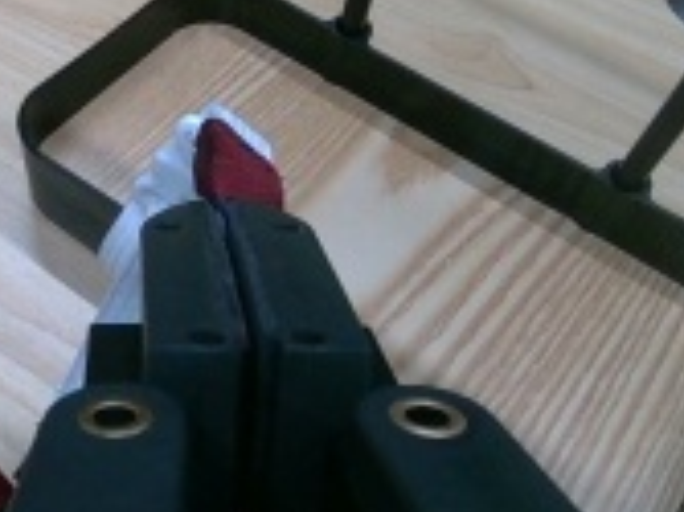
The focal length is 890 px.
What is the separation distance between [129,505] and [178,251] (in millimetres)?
42

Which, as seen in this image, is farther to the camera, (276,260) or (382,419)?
(276,260)

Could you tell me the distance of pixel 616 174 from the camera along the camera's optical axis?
26.2 cm

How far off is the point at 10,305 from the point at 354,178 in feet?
0.354

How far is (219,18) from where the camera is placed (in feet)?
0.976

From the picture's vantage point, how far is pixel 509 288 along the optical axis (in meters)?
0.261

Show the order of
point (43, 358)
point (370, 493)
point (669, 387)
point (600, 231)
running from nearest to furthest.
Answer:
1. point (370, 493)
2. point (43, 358)
3. point (669, 387)
4. point (600, 231)

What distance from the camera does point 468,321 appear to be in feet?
0.830

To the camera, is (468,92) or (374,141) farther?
(468,92)

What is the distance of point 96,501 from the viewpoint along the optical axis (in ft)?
0.199

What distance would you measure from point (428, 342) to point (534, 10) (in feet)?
0.523

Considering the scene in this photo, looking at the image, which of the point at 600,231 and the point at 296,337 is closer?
the point at 296,337

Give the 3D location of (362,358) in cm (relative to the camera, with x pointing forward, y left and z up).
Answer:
(8.1, -0.1, -0.9)

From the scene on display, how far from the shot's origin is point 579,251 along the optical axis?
0.896ft

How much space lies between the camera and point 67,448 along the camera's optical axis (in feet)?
0.215

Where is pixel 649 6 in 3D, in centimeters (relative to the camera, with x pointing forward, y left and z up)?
(36.1, -11.1, 9.3)

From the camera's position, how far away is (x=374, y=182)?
274mm

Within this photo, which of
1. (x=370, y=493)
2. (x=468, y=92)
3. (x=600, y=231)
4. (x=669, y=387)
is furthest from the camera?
(x=468, y=92)

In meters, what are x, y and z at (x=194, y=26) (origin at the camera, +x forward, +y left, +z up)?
(0.296, 0.050, 0.077)

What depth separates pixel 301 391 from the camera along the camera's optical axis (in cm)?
8.0

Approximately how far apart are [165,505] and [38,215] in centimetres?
21.0
